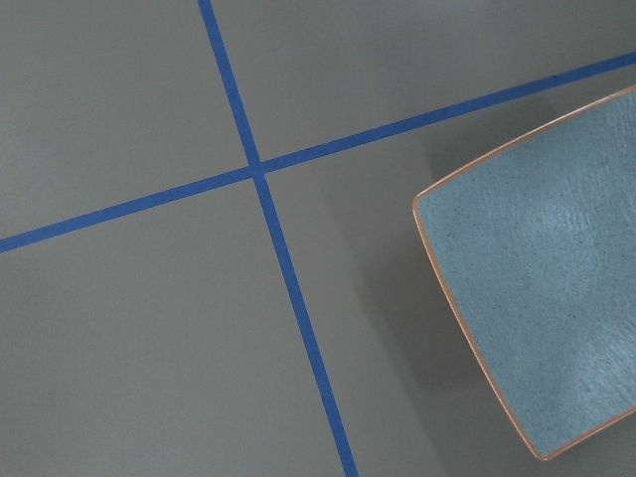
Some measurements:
What's the distance to the point at (x=177, y=63) from the camera position? In centimeters, please. A rough figure will do. Return JSON.

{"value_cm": 38}

What's the distance to the point at (x=428, y=124) from the camera position? In centimeters, please. A rough figure will do. Return JSON.

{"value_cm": 39}

What's the distance to the table located at (x=150, y=348) from the camera position? In centimeters, please. A rough figure will do. Return JSON.

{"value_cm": 37}

What's the distance to the point at (x=499, y=409) from the camera position? In centimeters, please. A rough figure will do. Return JSON.

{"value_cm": 38}

